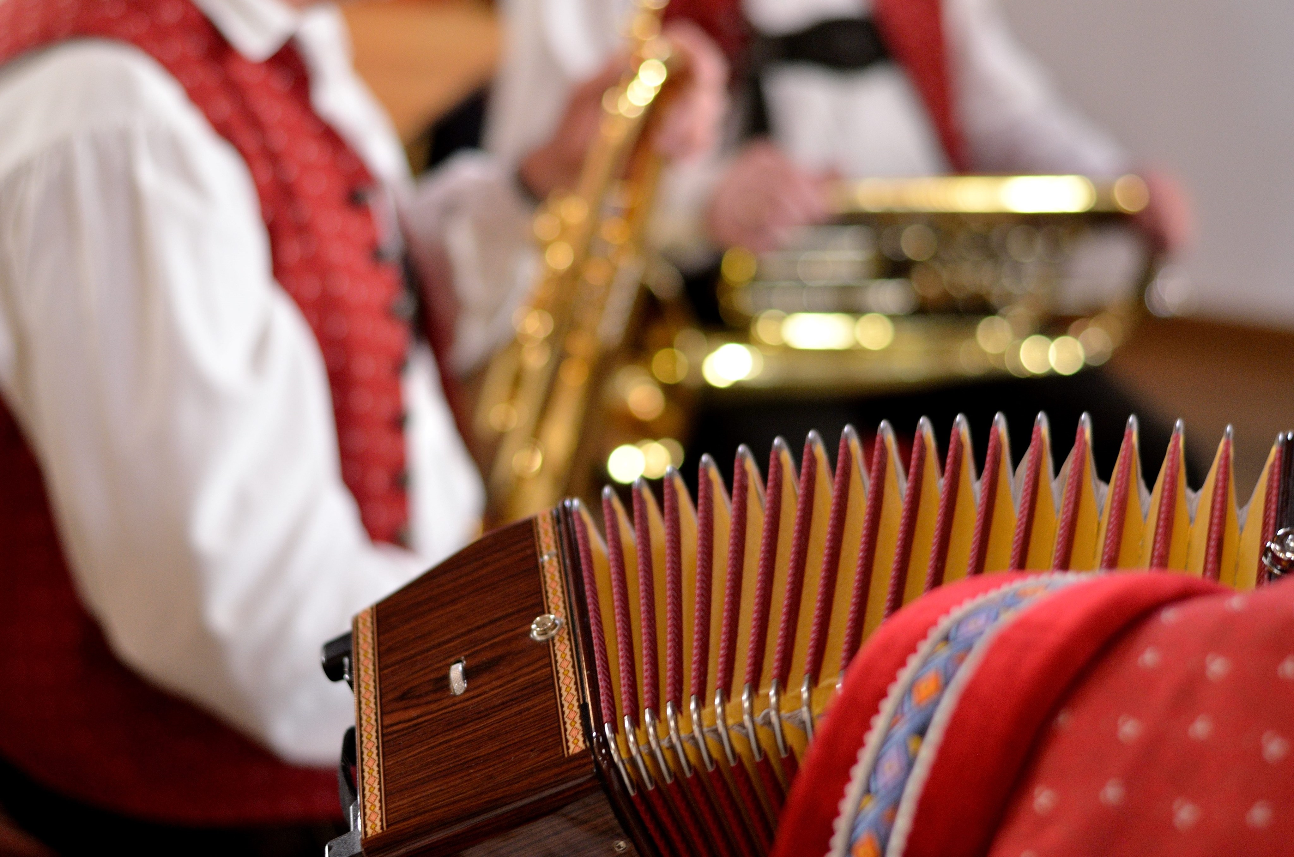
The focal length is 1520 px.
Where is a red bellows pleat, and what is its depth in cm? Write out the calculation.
Position in the image: (831, 558)
Opposite edges: (813, 680), (849, 429)
Span in pixels = √((849 - 813)² + (680 - 429)²) = 254 px
Actual span ≈ 15.2 cm
Depth = focal length × actual span / span in pixels = 1520 × 15.2 / 254 = 91.0 cm
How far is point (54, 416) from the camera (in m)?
1.140
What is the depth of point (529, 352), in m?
1.588
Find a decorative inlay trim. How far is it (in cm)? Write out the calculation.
Position in the image: (562, 637)
Opposite edges: (544, 513), (575, 751)
Span in pixels = √((575 - 544)² + (751 - 513)²) = 240 px
Actual span ≈ 14.4 cm
Depth = focal length × actual span / span in pixels = 1520 × 14.4 / 240 = 91.2 cm
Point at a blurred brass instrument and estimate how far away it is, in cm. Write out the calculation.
Position in the image: (936, 285)
Opposite edges: (710, 332), (1145, 246)
Span in pixels = √((1145 - 710)² + (332 - 246)²) = 443 px
Actual span ≈ 55.9 cm
Depth = focal length × actual span / span in pixels = 1520 × 55.9 / 443 = 191.8 cm
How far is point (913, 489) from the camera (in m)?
0.906
